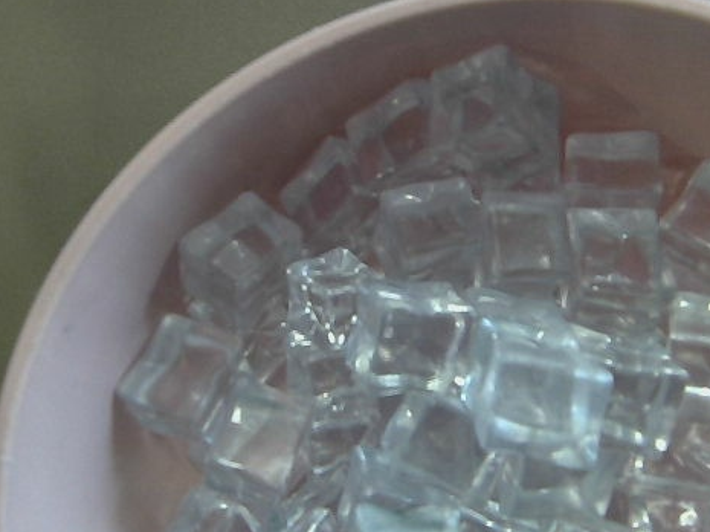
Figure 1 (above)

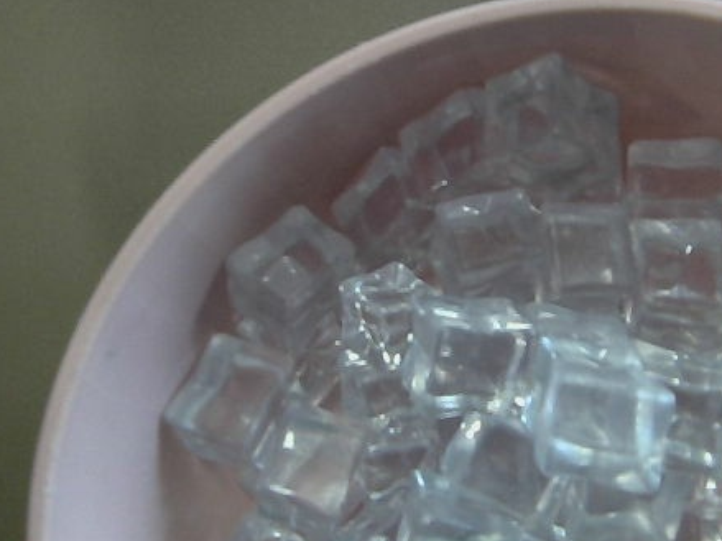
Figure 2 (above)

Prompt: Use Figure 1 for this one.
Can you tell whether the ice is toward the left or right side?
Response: left

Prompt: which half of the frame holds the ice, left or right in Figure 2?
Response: left

